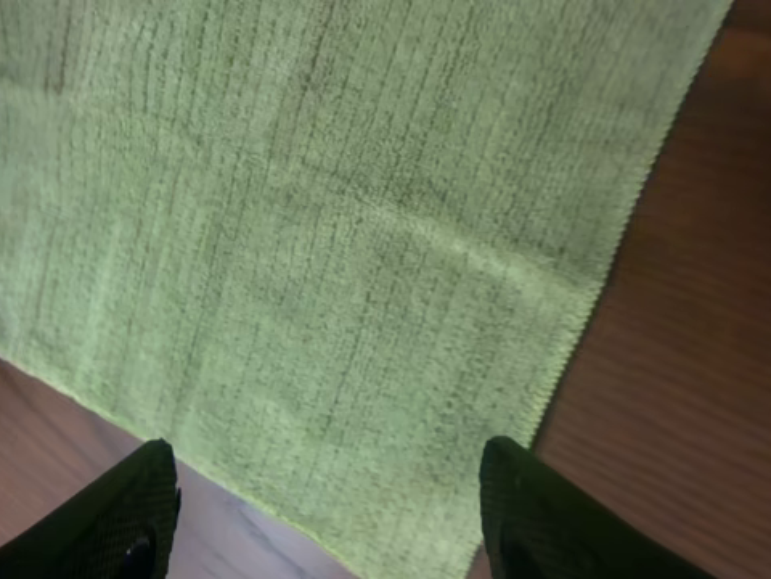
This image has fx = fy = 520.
Your fingertips get to the cloth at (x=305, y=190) if you move the hand 0.7 centimeters left, 1.9 centimeters up and 13.7 centimeters forward.
